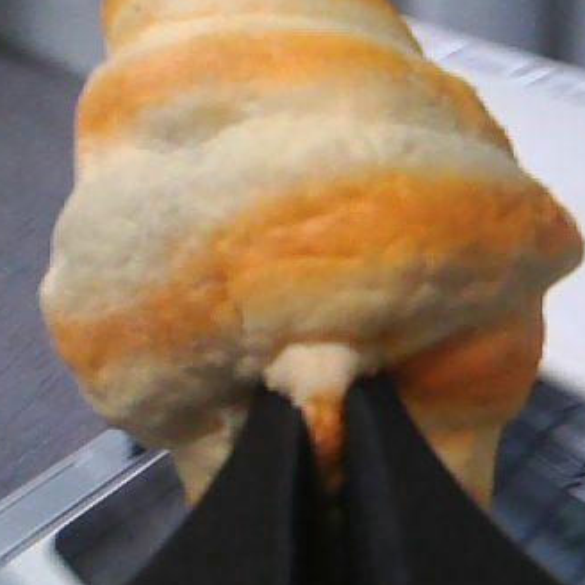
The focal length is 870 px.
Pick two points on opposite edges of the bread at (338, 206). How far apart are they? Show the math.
Actual size ≈ 7.8 cm
Endpoints: (75, 152), (582, 257)
Apparent size = sqrt((582 - 75)^2 + (257 - 152)^2) = 518 px
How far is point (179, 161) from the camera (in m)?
0.120
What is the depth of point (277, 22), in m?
0.134
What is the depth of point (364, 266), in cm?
10.8
